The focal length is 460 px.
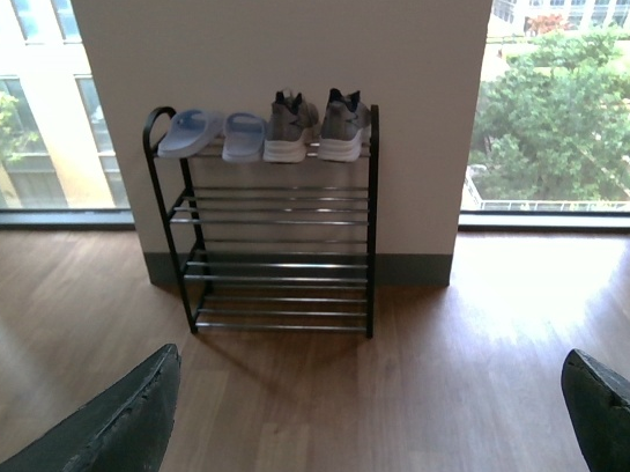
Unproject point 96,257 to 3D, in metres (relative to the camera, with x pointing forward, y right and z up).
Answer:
(1.580, -0.738, -0.073)

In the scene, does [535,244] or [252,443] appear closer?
[252,443]

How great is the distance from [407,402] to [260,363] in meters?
0.363

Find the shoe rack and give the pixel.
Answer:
(275, 252)

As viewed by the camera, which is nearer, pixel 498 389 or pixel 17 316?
pixel 498 389

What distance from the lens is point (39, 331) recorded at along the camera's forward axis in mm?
1254

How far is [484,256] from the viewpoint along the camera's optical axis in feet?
4.948

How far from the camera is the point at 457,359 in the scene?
1.107m

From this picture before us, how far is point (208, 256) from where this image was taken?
1.376 meters

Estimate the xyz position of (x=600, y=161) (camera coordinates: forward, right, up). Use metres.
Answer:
(1.591, 1.011, 0.265)

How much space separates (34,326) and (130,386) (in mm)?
1411

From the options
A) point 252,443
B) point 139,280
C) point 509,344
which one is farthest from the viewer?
point 139,280

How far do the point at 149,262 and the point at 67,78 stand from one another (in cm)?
71.3

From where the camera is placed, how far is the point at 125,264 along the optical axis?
1.532 meters

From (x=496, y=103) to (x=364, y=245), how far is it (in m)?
0.681

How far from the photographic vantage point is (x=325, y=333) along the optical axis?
3.964 ft

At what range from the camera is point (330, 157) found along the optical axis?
105.3cm

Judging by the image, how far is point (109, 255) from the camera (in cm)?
158.6
